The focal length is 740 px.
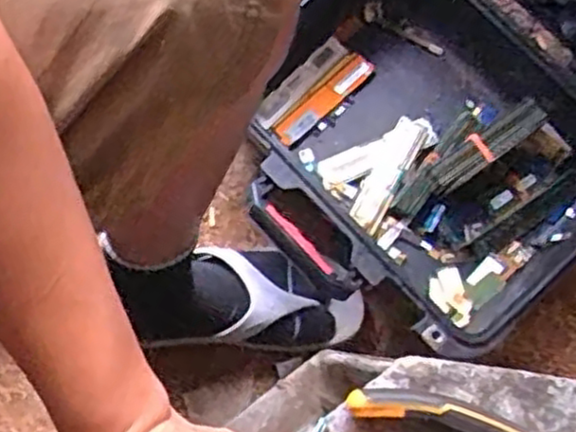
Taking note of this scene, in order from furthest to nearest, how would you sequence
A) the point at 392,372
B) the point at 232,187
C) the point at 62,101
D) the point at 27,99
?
the point at 232,187 > the point at 392,372 > the point at 62,101 > the point at 27,99

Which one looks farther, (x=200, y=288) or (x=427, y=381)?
(x=200, y=288)

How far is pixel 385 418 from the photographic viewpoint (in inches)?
14.64

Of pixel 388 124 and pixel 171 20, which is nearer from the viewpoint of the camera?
pixel 171 20

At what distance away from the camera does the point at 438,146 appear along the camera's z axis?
788mm

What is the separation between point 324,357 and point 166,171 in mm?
362

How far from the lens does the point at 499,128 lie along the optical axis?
0.767 m

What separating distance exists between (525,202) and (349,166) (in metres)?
0.182

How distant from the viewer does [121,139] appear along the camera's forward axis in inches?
15.30

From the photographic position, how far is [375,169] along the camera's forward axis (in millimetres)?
789

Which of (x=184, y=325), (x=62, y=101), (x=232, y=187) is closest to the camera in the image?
(x=62, y=101)

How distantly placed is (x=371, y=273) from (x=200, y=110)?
0.350 metres

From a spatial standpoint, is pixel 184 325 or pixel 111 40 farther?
pixel 184 325

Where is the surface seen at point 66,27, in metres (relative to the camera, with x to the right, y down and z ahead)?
(-0.100, -0.086, 0.333)

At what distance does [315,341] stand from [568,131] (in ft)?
1.080

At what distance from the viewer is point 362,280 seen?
0.694 m

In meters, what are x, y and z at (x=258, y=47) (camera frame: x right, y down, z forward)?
(-0.015, -0.083, 0.364)

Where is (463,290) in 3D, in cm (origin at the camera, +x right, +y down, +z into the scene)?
(17.9, 7.6, 76.4)

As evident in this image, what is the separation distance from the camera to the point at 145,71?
14.00 inches

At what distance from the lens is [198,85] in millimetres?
365

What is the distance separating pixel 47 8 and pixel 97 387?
6.86 inches

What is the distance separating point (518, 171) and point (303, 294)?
0.257 metres

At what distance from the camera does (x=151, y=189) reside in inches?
16.46
